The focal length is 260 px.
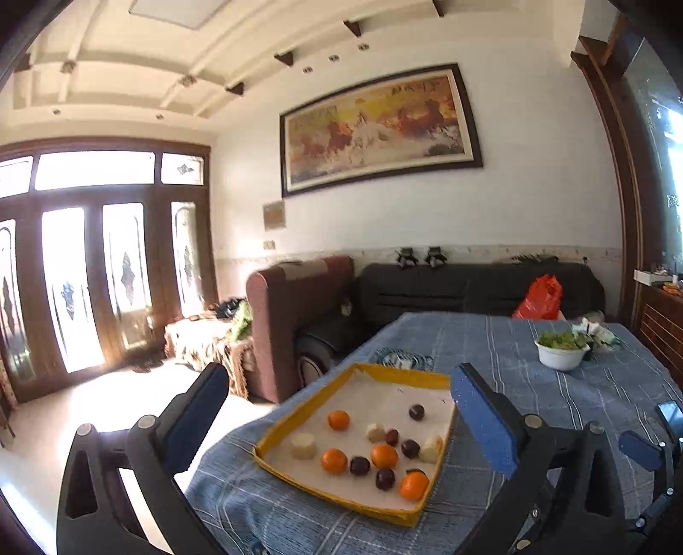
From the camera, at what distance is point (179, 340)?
215.3cm

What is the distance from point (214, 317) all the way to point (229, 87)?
247.8 cm

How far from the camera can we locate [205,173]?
3041 millimetres

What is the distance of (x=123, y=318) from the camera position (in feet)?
7.10

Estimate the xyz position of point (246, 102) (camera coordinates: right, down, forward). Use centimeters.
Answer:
(-110.4, -217.6, 238.7)

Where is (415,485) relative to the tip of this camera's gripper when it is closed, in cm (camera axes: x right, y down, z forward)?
(8.6, 19.0, 9.6)

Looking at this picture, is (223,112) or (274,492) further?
(223,112)

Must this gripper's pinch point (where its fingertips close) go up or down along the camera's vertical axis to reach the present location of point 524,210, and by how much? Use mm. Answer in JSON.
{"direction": "up", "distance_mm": 591}

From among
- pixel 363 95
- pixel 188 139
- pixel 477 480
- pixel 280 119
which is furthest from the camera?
pixel 188 139

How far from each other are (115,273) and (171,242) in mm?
838

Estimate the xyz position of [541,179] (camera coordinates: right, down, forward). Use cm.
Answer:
(147.4, -78.6, 137.9)

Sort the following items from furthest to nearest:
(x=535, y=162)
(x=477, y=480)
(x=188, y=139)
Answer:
(x=188, y=139) > (x=535, y=162) > (x=477, y=480)

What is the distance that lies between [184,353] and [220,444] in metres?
2.25

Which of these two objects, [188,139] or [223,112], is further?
[188,139]

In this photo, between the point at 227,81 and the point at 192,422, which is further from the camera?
the point at 227,81

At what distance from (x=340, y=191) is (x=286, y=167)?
0.73 meters

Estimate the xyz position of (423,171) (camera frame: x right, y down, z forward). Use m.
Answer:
(0.645, -0.900, 1.835)

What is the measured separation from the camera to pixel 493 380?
466mm

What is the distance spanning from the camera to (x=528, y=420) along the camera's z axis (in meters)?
0.06

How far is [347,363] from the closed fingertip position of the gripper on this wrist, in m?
0.53

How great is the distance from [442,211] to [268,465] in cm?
196.3

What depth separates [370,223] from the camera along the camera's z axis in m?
2.15

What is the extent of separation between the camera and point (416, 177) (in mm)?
1877

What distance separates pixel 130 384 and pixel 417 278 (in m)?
2.69

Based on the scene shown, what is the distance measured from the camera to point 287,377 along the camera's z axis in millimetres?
1647

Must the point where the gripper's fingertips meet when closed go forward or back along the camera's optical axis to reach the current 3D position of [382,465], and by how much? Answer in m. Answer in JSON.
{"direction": "forward", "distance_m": 0.150}

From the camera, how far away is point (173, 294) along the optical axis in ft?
8.96
